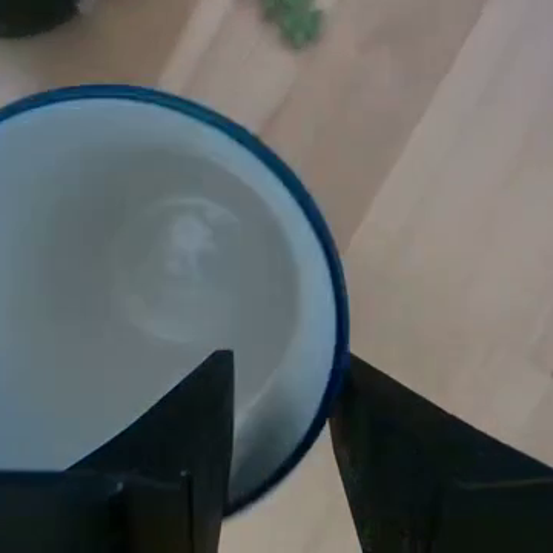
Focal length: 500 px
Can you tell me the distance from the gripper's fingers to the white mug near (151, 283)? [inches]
2.8 in
